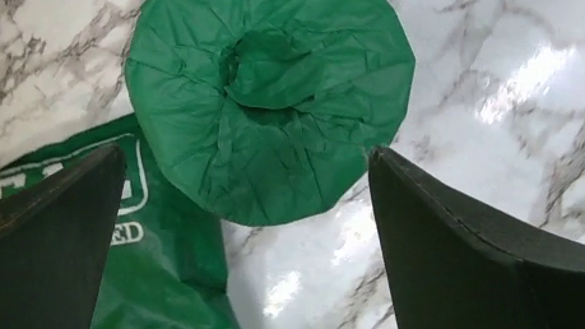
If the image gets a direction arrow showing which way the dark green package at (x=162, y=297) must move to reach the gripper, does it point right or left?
right

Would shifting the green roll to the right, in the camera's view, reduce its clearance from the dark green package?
no

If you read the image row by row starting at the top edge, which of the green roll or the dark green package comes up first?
the green roll

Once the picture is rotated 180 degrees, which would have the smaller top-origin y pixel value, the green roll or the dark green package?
the dark green package

